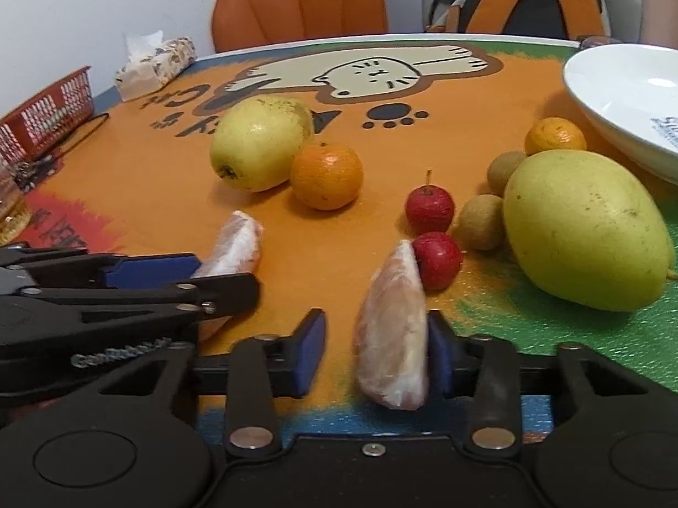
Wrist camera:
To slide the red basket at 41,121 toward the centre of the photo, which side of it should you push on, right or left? Left
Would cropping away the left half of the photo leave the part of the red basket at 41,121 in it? No
